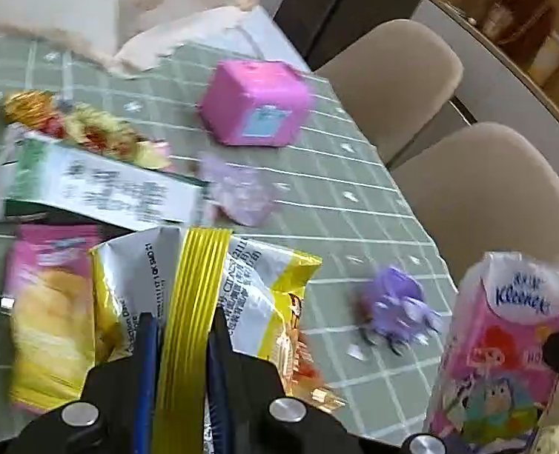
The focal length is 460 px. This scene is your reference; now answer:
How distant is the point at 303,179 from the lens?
0.51 m

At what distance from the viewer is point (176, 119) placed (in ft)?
1.51

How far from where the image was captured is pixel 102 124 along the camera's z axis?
35.3 cm

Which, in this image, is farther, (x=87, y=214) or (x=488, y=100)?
(x=488, y=100)

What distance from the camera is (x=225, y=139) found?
461 millimetres

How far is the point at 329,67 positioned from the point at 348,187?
2.937 feet

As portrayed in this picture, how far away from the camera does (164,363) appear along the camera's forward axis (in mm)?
105

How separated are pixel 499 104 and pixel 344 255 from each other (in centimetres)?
94.3

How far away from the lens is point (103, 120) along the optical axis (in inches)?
13.97

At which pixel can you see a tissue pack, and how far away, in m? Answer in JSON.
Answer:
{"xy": [504, 361], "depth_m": 0.209}

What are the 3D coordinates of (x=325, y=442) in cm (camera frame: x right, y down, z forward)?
(0.9, 3.7, 7.2)

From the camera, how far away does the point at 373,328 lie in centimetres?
38.8

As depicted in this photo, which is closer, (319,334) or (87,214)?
(87,214)

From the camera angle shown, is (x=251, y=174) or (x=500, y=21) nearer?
(x=251, y=174)

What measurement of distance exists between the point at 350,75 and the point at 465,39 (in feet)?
1.27

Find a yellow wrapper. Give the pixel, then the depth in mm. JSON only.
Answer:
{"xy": [189, 375], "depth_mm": 104}

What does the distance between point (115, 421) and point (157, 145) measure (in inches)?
13.61

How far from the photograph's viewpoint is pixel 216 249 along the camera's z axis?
0.13 metres

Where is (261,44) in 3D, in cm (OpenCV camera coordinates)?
(-2.1, -30.9, 73.2)
